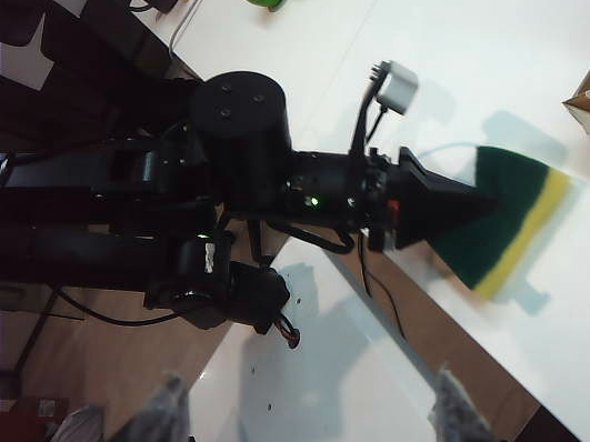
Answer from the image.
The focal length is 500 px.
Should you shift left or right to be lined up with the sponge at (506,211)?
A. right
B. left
A
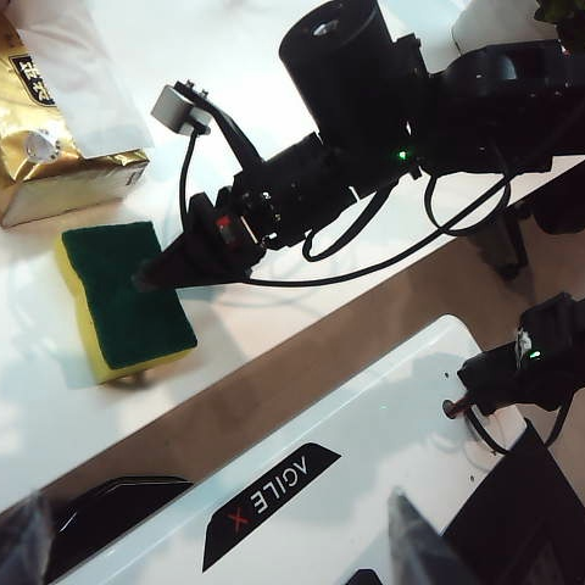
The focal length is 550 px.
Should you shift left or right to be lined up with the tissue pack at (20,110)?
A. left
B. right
A
